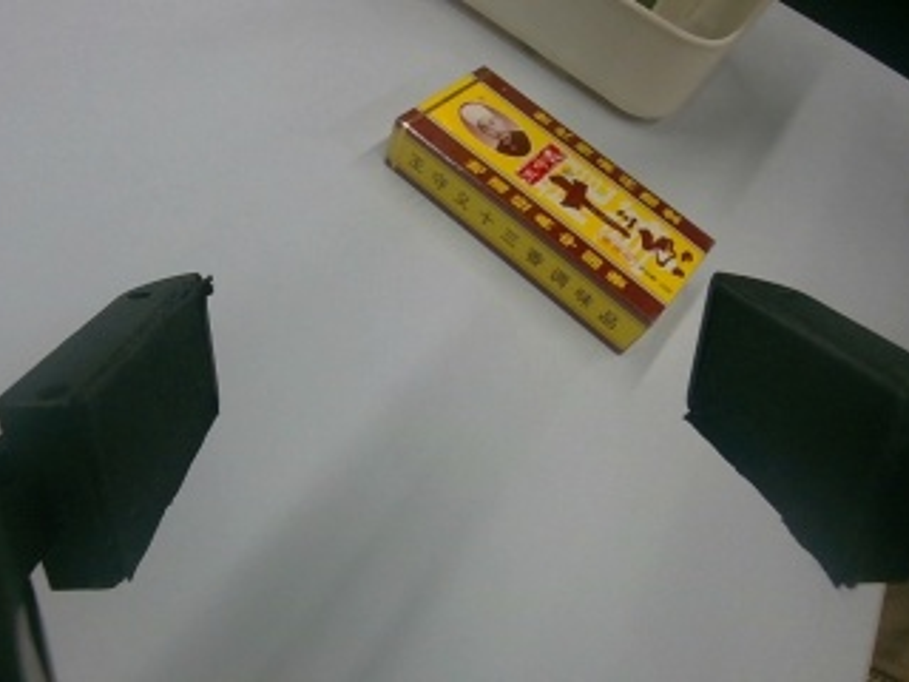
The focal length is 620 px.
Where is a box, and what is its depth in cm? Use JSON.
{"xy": [555, 206], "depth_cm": 22.7}
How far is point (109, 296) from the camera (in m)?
0.190
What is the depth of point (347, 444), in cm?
18.6
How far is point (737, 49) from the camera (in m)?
0.377
